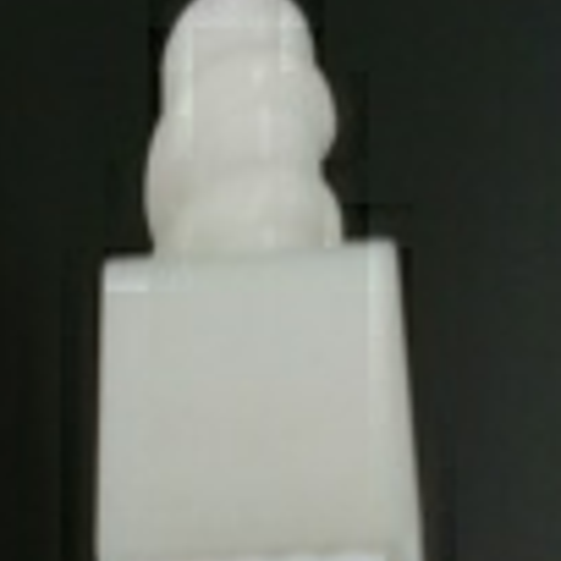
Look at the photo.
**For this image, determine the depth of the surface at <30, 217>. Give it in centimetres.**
Approx. 18.2 cm

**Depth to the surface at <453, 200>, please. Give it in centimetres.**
Approx. 18.3 cm

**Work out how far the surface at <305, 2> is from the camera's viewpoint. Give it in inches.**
Approx. 7.7 in

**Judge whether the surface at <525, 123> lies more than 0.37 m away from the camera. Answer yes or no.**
No

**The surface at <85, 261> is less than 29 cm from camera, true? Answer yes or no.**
Yes

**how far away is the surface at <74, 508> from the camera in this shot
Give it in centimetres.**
Approx. 16.4 cm

